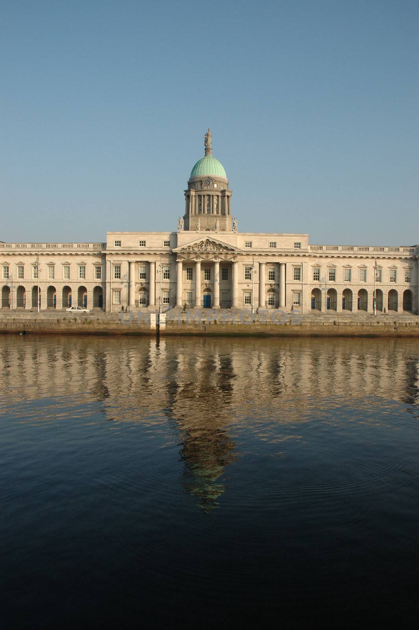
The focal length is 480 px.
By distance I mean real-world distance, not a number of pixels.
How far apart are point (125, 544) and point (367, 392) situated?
14.8 metres

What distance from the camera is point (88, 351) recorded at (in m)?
35.9

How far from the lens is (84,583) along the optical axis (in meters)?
6.29

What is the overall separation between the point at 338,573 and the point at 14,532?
4935mm

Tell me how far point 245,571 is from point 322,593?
3.42 feet

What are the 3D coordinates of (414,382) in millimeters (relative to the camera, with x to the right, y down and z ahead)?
(9640, 3176, 22500)

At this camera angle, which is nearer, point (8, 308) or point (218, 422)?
point (218, 422)

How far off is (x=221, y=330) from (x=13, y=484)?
147 feet

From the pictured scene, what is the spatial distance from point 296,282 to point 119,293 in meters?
27.4

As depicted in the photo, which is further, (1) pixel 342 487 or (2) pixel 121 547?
(1) pixel 342 487

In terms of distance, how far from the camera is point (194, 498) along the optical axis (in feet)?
28.9

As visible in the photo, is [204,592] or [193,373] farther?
[193,373]

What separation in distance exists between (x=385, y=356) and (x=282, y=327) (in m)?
19.5

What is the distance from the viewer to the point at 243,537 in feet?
24.2

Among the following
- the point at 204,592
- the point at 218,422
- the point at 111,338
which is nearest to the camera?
the point at 204,592

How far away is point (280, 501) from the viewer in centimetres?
865

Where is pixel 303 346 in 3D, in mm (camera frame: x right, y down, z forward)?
(8376, 2839, 42844)

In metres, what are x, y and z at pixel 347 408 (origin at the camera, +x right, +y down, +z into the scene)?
(4.77, 3.25, 16.58)

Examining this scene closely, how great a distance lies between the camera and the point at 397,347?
42.8m

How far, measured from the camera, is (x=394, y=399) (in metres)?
18.3

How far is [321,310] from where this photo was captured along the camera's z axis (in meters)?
76.9

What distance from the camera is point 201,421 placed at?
567 inches

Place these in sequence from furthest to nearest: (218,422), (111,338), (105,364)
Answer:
(111,338) → (105,364) → (218,422)
